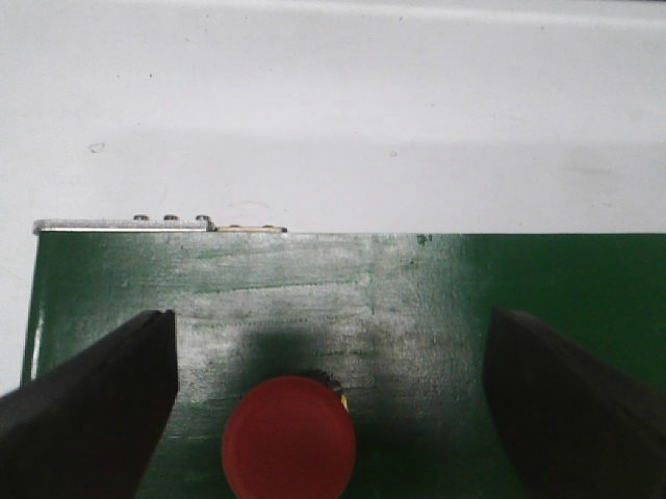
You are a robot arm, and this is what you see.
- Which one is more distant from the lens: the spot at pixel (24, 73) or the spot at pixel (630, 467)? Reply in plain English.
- The more distant is the spot at pixel (24, 73).
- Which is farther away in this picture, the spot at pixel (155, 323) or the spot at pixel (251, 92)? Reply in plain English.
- The spot at pixel (251, 92) is deeper.
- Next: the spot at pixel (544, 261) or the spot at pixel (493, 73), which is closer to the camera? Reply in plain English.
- It looks like the spot at pixel (544, 261) is nearer.
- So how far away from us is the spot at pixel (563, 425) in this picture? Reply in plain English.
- It's 8.4cm away.
